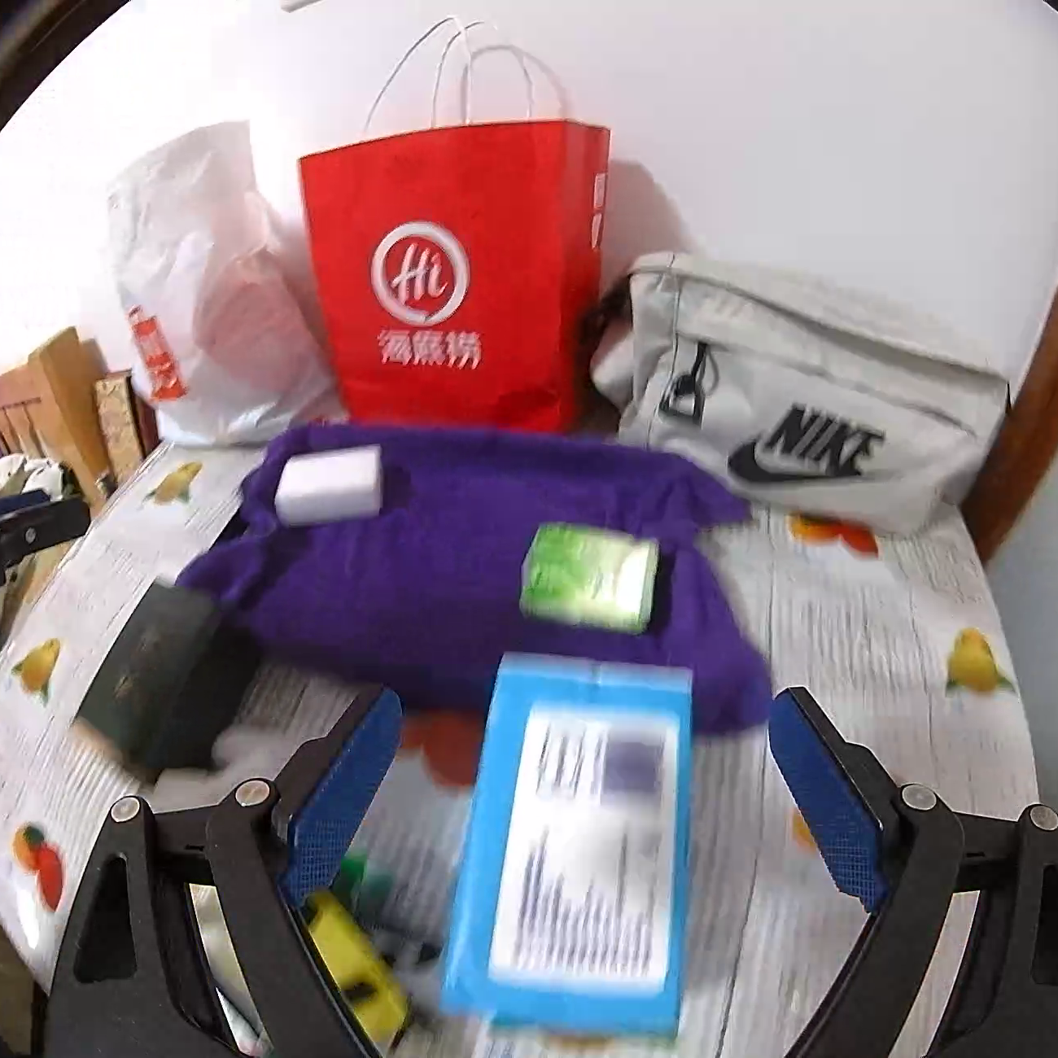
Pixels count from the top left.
So to get the blue box at (573, 880) to the green tissue pack, are we moving it closer to the camera or farther from the camera?
Answer:
farther
In the camera view, which way is the purple towel at (405, 596) from the grey Nike bag at (821, 398): left or right?
Answer:
left
Consider the blue box at (573, 880). Is the purple towel at (405, 596) to its right or its left in the image?
Answer:
left
The grey Nike bag at (821, 398): which way does the green tissue pack have to move to get there, right or left?
Answer:
right
Does the green tissue pack measure narrower than 2 in?
Answer:
No
To drag the blue box at (573, 880) across to the green tissue pack, does it go up or down in the image?
Answer:
up
To get the blue box at (573, 880) to the grey Nike bag at (821, 398), which way does it have to go in the frame: down or up?
Answer:
up
What depth direction, closer to the camera or farther from it, takes the grey Nike bag at (821, 398) to the blue box at (573, 880)?
Answer:
closer
